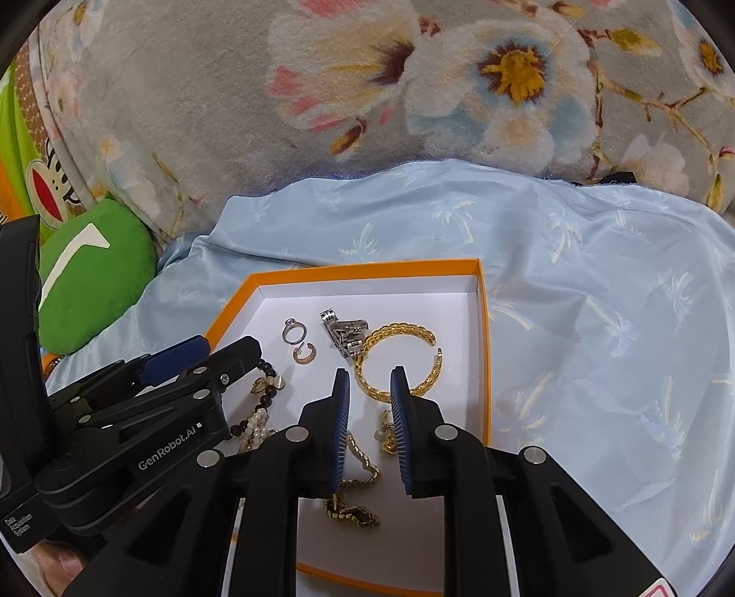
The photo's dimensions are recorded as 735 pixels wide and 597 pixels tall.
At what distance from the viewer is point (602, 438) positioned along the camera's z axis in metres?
0.104

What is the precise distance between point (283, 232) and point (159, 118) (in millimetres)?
269

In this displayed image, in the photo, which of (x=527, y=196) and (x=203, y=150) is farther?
(x=203, y=150)

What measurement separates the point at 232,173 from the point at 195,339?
0.276 meters

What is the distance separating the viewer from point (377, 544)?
0.334 ft

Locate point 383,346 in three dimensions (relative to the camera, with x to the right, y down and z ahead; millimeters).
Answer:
(11, 33, 198)

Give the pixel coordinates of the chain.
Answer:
(367, 519)

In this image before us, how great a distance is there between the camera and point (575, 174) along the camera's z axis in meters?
0.262

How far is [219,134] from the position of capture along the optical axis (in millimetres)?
298

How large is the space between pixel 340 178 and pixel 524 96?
0.756 feet

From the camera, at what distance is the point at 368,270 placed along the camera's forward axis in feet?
0.747

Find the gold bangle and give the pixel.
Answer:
(400, 362)

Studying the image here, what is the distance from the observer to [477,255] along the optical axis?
0.724 ft

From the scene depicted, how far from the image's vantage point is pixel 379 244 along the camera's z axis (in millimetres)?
254

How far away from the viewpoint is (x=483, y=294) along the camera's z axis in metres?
0.172

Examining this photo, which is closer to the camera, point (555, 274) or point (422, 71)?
point (555, 274)

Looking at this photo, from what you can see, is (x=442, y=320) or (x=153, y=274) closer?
(x=442, y=320)

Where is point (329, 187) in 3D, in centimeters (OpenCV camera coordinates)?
(-4.2, -12.3, 30.3)

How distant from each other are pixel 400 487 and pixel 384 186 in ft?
0.842
